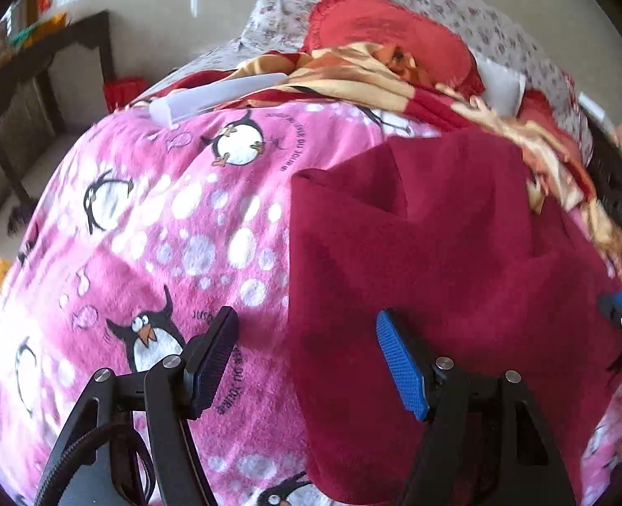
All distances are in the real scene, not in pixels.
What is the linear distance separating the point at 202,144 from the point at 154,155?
37 mm

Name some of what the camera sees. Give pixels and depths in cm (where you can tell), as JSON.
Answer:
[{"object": "dark table", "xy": [49, 99]}, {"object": "white tube", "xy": [219, 95], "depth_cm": 18.7}, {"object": "pink penguin blanket", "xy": [165, 237], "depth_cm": 12.7}, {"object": "dark red fleece garment", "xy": [426, 271], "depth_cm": 11.1}]

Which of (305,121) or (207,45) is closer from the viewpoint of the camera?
(305,121)

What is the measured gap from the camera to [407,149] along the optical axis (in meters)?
0.134

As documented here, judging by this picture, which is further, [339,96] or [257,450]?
[339,96]

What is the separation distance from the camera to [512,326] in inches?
3.83

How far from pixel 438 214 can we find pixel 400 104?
0.118 metres

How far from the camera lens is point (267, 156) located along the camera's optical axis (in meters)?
0.144

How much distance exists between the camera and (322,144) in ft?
0.491

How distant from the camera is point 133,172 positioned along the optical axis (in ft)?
0.475

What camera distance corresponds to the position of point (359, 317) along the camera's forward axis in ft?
0.365

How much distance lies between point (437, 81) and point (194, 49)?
104.5 centimetres

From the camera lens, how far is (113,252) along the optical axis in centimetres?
12.2

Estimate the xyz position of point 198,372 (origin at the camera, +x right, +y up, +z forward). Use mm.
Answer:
(-36, -38, 69)

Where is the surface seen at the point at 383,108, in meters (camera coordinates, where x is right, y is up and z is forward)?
(0.058, 0.115, 0.174)

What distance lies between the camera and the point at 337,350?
0.357 feet

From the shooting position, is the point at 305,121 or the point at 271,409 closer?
the point at 271,409

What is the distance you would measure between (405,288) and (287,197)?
78mm
